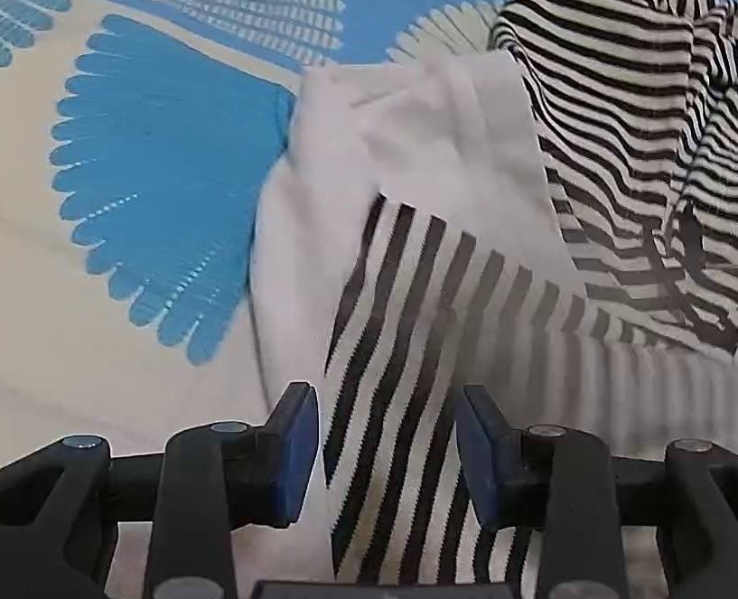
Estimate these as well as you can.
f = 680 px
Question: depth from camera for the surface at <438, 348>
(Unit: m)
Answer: 0.291

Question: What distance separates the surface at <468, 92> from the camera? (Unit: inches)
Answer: 12.8

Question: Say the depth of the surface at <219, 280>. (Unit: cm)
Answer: 28.6

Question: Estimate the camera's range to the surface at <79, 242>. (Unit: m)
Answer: 0.272

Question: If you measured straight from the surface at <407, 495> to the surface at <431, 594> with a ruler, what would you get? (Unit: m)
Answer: 0.207

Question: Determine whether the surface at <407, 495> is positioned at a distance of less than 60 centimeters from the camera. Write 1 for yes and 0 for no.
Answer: 1

